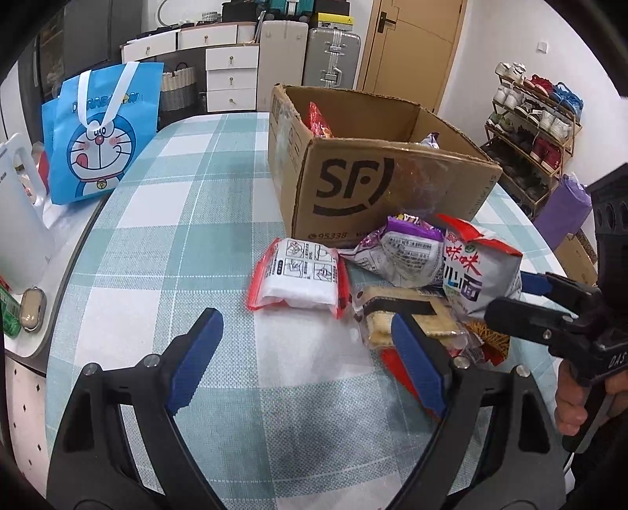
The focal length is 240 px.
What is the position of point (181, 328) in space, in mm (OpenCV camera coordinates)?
(-114, 75, 190)

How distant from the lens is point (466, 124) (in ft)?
7.763

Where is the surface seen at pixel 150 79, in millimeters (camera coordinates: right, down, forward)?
(-372, -398, 382)

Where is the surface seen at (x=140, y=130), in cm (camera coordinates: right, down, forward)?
(-39.8, -27.7, 43.0)

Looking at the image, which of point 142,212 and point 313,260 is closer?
point 313,260

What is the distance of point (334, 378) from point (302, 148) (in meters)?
0.191

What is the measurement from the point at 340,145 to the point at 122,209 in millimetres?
319

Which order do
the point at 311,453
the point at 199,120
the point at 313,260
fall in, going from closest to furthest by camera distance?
the point at 311,453 → the point at 313,260 → the point at 199,120

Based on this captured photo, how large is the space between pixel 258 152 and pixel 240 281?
0.896 feet

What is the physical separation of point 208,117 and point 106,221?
0.415 m

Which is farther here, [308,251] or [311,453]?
[308,251]

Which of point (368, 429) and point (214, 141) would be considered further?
point (214, 141)

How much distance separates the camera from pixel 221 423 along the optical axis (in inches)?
5.58

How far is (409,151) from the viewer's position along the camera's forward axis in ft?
0.599

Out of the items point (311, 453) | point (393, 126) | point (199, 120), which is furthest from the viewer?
point (199, 120)

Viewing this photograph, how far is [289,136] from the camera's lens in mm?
223

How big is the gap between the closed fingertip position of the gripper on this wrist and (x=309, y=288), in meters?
0.073

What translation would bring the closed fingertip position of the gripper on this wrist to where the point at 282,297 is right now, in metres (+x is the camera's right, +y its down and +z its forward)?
(-0.020, 0.008, 0.069)

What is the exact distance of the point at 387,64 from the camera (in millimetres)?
2337

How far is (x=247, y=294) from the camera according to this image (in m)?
0.225

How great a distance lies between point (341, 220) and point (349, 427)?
190mm

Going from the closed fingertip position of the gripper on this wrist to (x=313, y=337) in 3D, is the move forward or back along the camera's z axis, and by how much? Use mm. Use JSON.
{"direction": "forward", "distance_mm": 73}

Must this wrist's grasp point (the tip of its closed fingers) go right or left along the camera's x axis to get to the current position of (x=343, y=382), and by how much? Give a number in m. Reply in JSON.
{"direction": "right", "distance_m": 0.031}

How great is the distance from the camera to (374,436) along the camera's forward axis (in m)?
0.146

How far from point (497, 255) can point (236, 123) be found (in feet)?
1.874

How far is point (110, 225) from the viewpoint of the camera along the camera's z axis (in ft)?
0.840

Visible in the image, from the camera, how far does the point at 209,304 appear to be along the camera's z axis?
0.694ft
